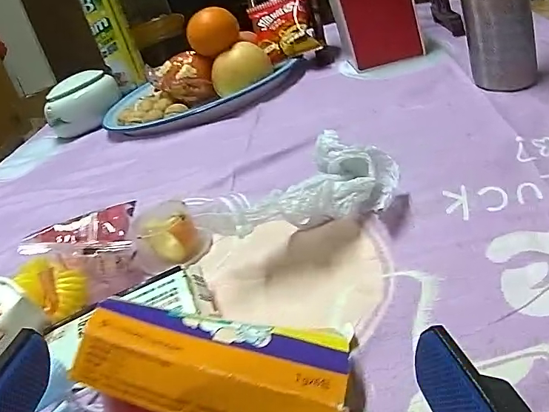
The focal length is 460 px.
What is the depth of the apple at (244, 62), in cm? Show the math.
Real span ≈ 7.8 cm
Edge pixels: (211, 80), (265, 52)
Span in pixels = √((265 - 211)² + (80 - 52)²) = 61 px
Depth = focal length × real span / span in pixels = 460 × 7.8 / 61 = 58.8 cm
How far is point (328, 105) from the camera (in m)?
0.473
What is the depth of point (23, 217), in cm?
50.5
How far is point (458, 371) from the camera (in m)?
0.089
